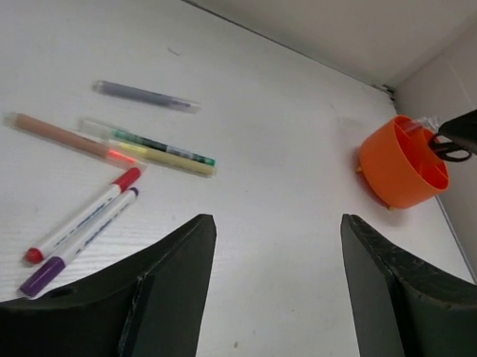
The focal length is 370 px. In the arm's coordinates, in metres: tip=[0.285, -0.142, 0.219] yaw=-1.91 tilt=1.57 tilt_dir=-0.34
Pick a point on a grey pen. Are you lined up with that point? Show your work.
Grey pen: at (105, 87)
Where the gripper would land if it went straight down: (110, 342)
Offset right in the image ~ -0.078 m
Offset up in the image ~ 0.237 m
Image right, in the arm's axes = (cos(yaw), sin(yaw)) = (cos(-1.91), sin(-1.91)) = (-0.333, -0.943)
Image up, in the arm's axes = (-sin(yaw), cos(yaw)) = (0.943, -0.333)
Move = offset right * image right + offset up * image up = -0.078 * (-0.333, -0.943) + 0.237 * (0.943, -0.333) = (0.249, -0.005) m
New position = tip + move = (0.285, -0.142) + (0.249, -0.005) = (0.534, -0.147) m
Length of the move = sqrt(0.249**2 + (-0.005)**2) = 0.249 m
Lined up (within 0.02 m)? 0.249 >= 0.02, so no
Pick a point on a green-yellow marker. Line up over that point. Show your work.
Green-yellow marker: at (93, 127)
Where the gripper would land if it went straight down: (110, 342)
Offset right in the image ~ -0.072 m
Offset up in the image ~ 0.184 m
Image right, in the arm's axes = (cos(yaw), sin(yaw)) = (cos(-1.91), sin(-1.91)) = (-0.333, -0.943)
Image up, in the arm's axes = (-sin(yaw), cos(yaw)) = (0.943, -0.333)
Move = offset right * image right + offset up * image up = -0.072 * (-0.333, -0.943) + 0.184 * (0.943, -0.333) = (0.197, 0.007) m
New position = tip + move = (0.285, -0.142) + (0.197, 0.007) = (0.482, -0.135) m
Length of the move = sqrt(0.197**2 + 0.007**2) = 0.197 m
Already lined up (within 0.02 m)? 0.197 >= 0.02, so no
